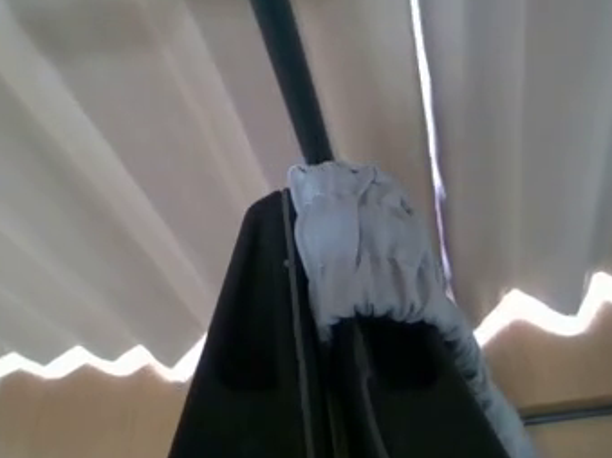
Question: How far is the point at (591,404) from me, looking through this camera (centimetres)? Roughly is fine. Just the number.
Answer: 101

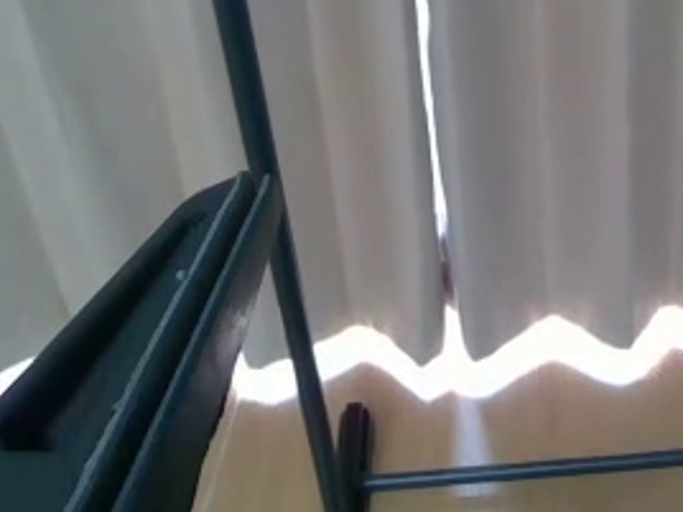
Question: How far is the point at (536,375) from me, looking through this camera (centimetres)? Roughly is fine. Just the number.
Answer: 98

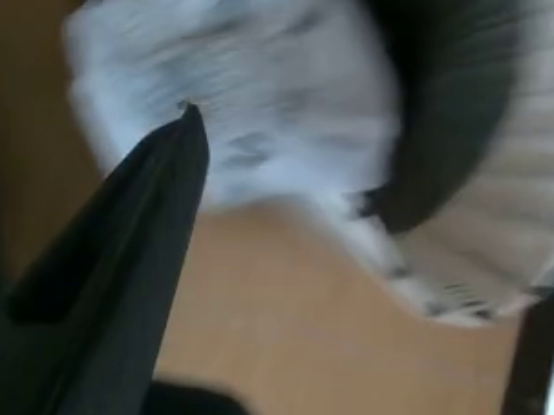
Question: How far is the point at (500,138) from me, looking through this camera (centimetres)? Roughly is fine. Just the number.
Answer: 45

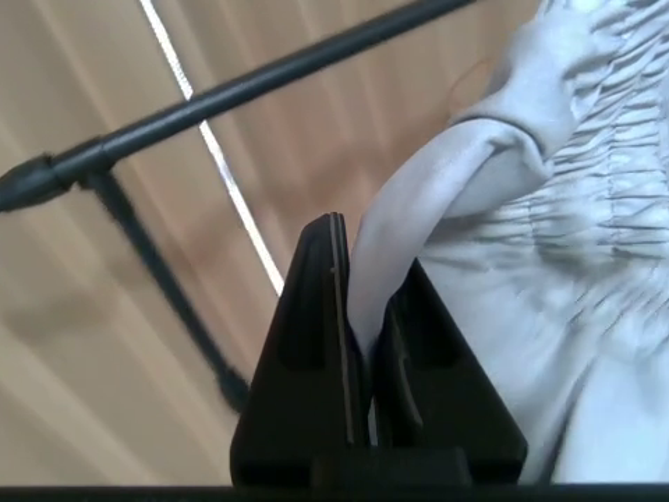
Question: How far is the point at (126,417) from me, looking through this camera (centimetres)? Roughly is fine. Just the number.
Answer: 71

